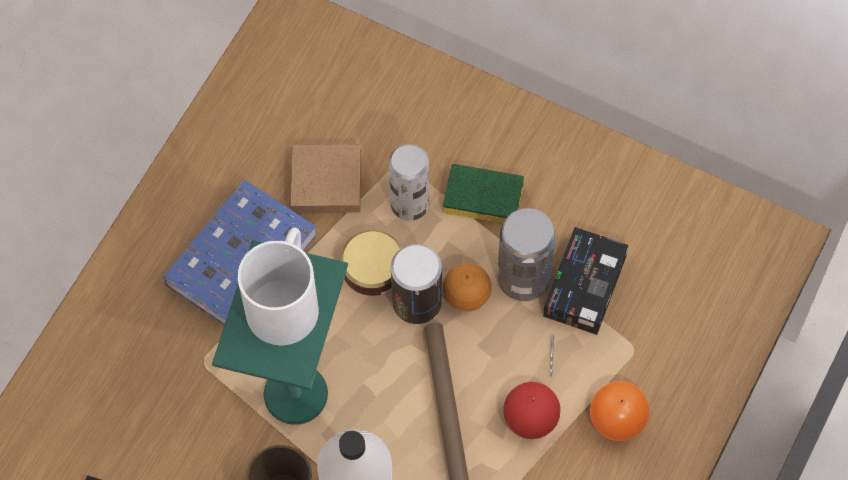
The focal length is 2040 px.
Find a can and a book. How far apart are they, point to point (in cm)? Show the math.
Can: at (409, 182), depth ≈ 267.5 cm
Book: at (228, 245), depth ≈ 274.4 cm
Difference across the image ≈ 25.7 cm
Depth difference = 274.4 - 267.5 = 6.9 cm
Distance = √(difference across the image² + depth difference²) = √(25.7² + 6.9²) = 26.6 cm
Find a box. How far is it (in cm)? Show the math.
Pixel: (585, 280)
Edges: (569, 324), (601, 236)
Size in pixels = √((601 - 569)² + (324 - 236)²) = 94 px
Actual size ≈ 12.9 cm
Distance = focal length · actual size / size in pixels = 2040 · 12.9 / 94 = 280.0 cm
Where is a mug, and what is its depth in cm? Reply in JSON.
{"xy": [279, 290], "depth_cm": 243.5}
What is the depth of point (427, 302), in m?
2.66
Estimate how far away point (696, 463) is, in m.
2.64
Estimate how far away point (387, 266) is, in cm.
272.1
